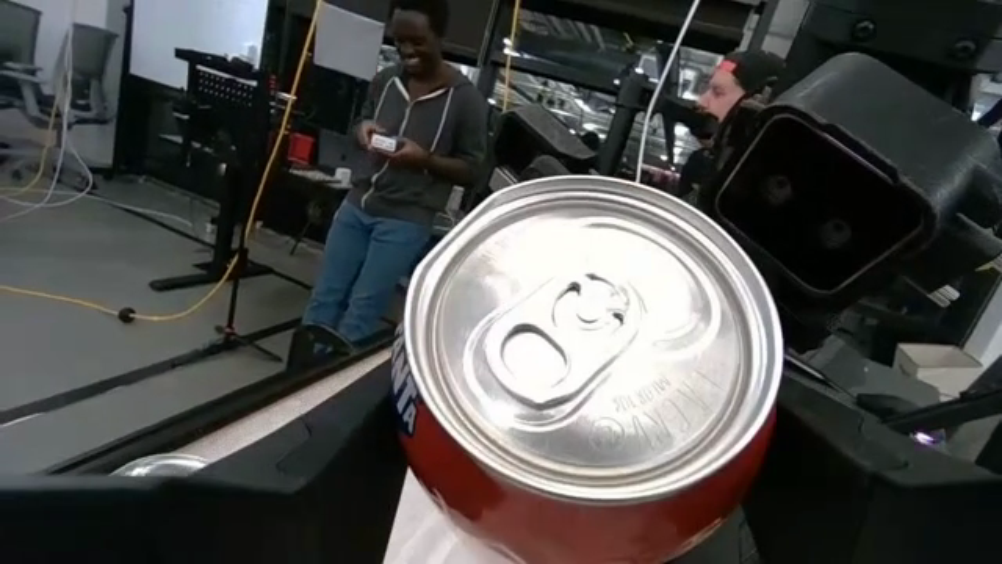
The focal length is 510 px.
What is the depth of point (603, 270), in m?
0.08
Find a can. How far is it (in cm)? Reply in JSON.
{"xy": [589, 345], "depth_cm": 7.8}
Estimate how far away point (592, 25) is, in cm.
330.8
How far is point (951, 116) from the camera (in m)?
0.12
